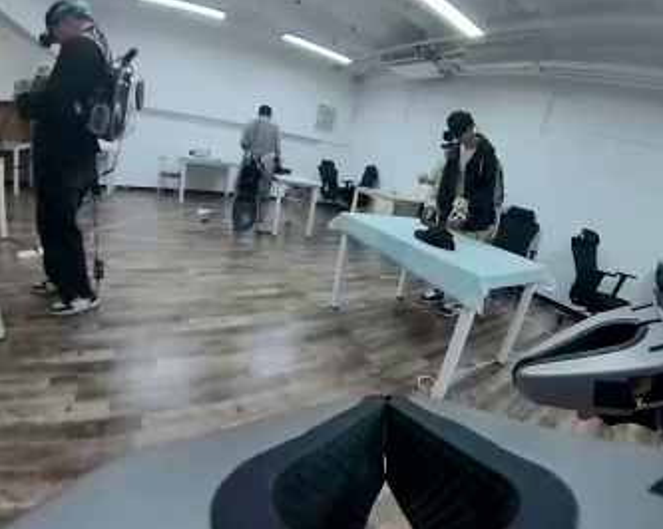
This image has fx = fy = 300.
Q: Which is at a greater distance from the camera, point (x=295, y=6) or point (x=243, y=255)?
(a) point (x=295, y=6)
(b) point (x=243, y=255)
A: a
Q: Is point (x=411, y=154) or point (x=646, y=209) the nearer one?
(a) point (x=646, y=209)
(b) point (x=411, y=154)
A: a
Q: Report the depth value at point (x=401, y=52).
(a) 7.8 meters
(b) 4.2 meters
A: b
